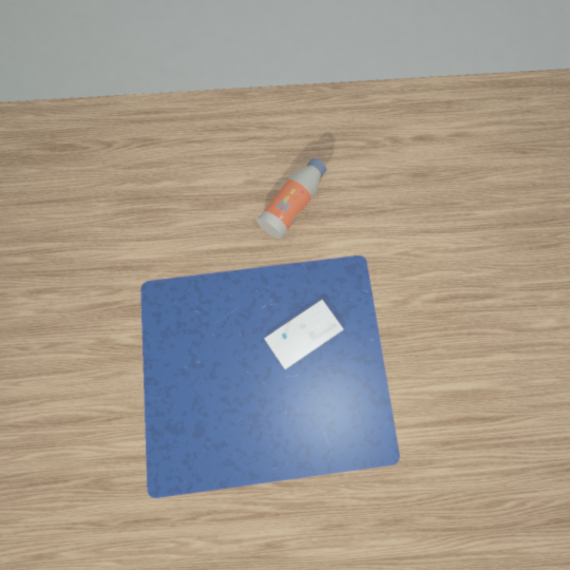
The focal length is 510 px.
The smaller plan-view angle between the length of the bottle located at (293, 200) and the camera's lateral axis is 54 degrees.
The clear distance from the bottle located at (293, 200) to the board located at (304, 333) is 4 inches.
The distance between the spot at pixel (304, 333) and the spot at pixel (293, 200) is 8 inches.
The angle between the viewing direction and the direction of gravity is 17 degrees.
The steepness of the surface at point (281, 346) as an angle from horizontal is 0 degrees.
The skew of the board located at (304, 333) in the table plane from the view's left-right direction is 34 degrees.
